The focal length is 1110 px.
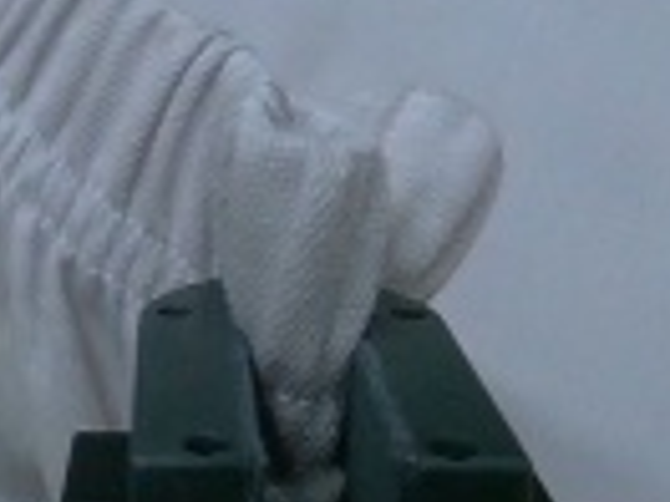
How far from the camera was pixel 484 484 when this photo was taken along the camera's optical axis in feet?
0.25

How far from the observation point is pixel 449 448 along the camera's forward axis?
80 mm

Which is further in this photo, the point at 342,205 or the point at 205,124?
the point at 205,124

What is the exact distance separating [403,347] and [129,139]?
46 mm

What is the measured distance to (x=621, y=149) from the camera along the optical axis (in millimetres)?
259

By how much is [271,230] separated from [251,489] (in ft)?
0.11

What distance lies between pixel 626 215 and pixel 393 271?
0.14m

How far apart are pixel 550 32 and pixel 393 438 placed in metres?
0.22

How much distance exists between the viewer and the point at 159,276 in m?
0.12

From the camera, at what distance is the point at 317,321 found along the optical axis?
0.10 m

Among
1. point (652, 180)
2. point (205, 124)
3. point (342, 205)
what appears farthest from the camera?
point (652, 180)

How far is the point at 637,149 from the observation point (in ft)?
0.85

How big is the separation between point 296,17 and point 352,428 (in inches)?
8.16

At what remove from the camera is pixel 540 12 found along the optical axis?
29.4cm

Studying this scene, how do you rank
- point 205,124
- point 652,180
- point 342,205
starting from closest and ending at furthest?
point 342,205 < point 205,124 < point 652,180

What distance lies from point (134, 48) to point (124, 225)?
2.5cm

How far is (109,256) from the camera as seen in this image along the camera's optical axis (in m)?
0.12

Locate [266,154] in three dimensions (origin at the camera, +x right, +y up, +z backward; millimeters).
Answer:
(-7, 9, -103)

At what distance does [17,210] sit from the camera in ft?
0.41

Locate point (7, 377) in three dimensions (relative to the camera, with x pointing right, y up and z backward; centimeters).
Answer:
(-3.7, -1.4, -12.2)

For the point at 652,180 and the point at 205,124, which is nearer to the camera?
the point at 205,124

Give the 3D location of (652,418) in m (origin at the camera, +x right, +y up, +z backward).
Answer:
(0.057, -0.031, -0.209)
